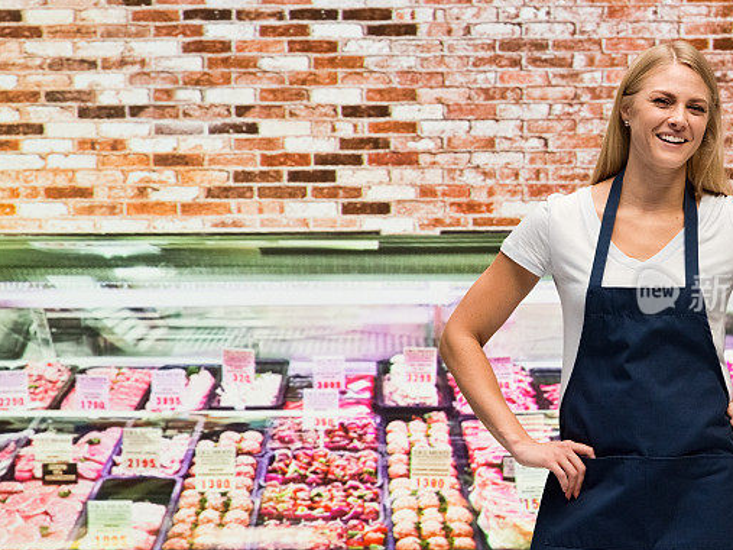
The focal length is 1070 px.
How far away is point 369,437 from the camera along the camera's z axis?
3183 millimetres

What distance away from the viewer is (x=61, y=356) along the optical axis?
10.3ft

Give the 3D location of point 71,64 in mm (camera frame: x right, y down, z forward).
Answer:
(-1318, -940, 4804)

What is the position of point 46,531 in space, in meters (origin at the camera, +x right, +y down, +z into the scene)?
(-0.87, 0.70, 2.91)

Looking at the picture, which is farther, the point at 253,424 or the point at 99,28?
the point at 99,28

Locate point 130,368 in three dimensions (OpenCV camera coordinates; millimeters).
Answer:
(-694, 275, 3151)

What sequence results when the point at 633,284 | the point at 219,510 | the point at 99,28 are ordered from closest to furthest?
the point at 633,284 → the point at 219,510 → the point at 99,28

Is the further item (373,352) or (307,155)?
(307,155)

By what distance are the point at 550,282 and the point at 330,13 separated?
2269mm

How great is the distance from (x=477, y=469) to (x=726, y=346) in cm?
89

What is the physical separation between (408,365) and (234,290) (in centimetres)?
59

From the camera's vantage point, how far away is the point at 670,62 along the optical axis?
71.1 inches

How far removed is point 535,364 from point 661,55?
1.63m

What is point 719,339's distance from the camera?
1.85 meters

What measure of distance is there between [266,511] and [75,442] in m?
0.60

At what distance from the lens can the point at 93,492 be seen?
3008mm

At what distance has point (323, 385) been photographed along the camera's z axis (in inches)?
124

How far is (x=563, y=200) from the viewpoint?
1908 mm

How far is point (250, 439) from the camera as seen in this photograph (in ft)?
10.4

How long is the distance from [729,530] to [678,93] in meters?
0.73

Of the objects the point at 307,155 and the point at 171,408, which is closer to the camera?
the point at 171,408

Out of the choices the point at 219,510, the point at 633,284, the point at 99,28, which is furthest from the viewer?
the point at 99,28

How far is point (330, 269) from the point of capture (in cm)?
290
